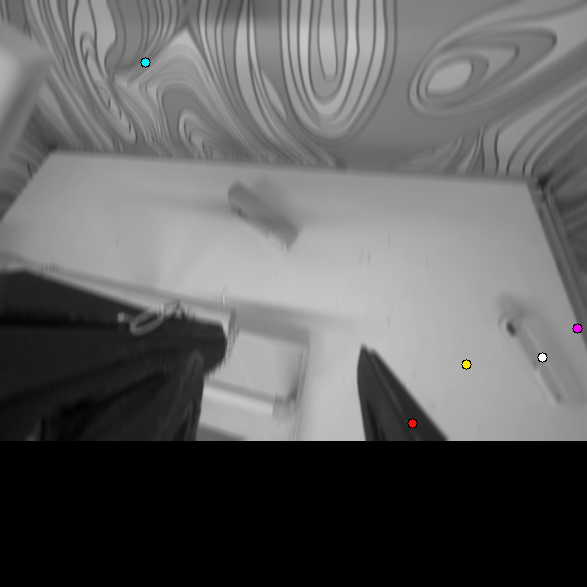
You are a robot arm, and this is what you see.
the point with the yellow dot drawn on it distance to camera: 40 centimetres.
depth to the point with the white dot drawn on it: 36 centimetres.
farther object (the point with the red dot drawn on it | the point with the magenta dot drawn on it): The point with the magenta dot drawn on it.
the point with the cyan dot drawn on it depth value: 48 centimetres.
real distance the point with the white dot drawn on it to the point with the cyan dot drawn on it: 76 centimetres.
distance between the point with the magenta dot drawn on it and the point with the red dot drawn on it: 53 centimetres.
